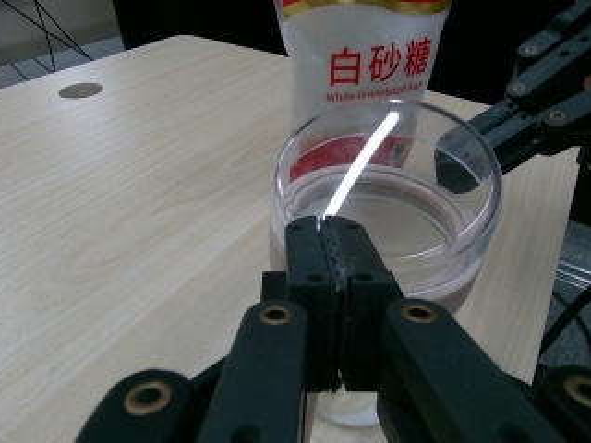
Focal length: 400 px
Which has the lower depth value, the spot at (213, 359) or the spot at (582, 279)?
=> the spot at (213, 359)
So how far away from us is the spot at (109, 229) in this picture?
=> approx. 281 mm
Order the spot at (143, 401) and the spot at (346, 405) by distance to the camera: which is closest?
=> the spot at (143, 401)
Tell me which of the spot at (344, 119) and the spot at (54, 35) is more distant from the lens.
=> the spot at (54, 35)
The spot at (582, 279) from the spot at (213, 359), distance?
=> approx. 1172 mm
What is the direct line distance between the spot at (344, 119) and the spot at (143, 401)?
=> approx. 141 mm
